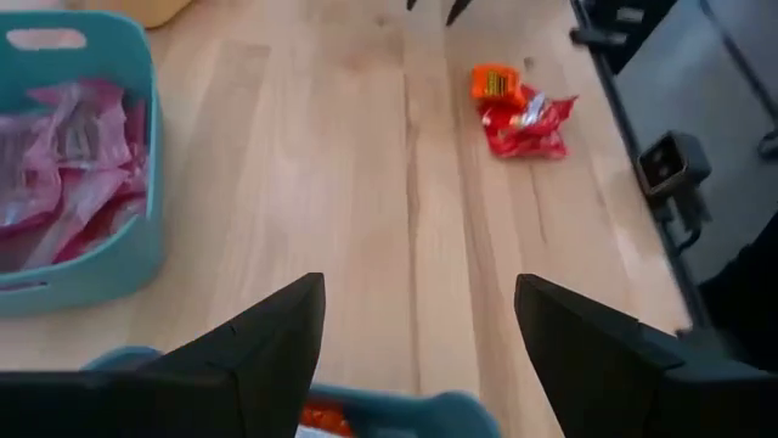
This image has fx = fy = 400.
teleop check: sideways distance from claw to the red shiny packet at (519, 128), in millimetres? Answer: 110 mm to the right to line up with the red shiny packet at (519, 128).
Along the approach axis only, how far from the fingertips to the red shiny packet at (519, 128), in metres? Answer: Approx. 0.287 m.
